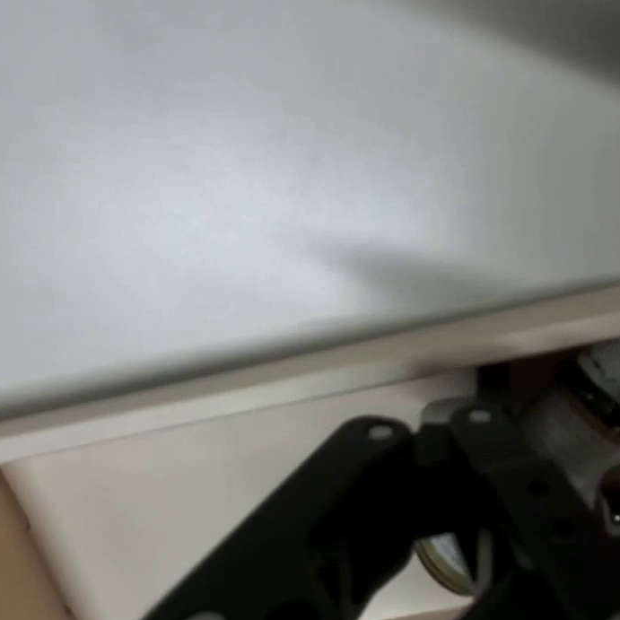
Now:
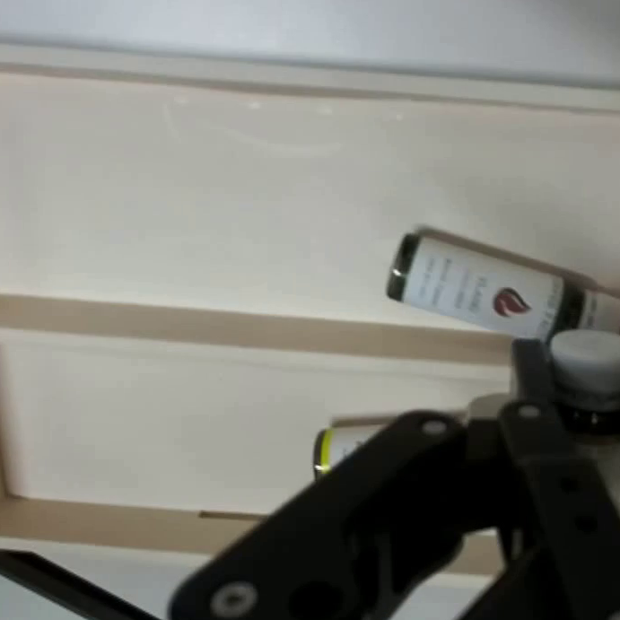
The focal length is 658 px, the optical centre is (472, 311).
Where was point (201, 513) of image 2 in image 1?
out of view
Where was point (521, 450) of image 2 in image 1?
on the gripper
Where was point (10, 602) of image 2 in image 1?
out of view
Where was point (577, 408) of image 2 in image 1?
moved
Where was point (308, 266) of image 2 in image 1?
hidden
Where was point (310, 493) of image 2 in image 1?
on the gripper
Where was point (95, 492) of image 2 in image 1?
out of view
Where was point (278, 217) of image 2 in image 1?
hidden
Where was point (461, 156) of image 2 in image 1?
out of view
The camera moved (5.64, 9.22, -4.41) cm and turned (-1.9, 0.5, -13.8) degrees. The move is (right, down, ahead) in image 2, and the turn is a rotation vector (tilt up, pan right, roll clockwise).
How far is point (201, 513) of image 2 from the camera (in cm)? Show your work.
Same point in image 1: out of view, so can't triangulate
Estimated depth ≈ 27.1 cm
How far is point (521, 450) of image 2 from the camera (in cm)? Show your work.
Same point in image 1: it moves with the camera, so can't triangulate
Estimated depth ≈ 11.3 cm
